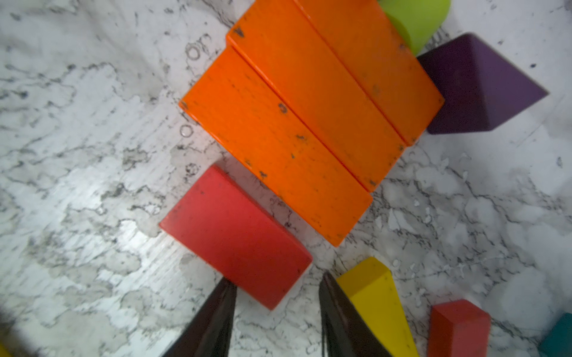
Input: Scanning the image from right to left, would you reach the red block at (459, 330) before or after the gripper?
Output: before
Input: Which way do you tap the orange bar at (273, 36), left or right in this view, to close the gap between it and the red block at (459, 330)?
Output: right
Input: Scanning the photo bottom row first and moving up, which gets encountered earlier, the orange bar or the red block at (459, 330)?
Output: the red block
Input: Under the convention that brightness falls off with distance from the lens in a depth image, which object shows up more brightly, the red block at (459, 330) or the orange bar?
Output: the orange bar
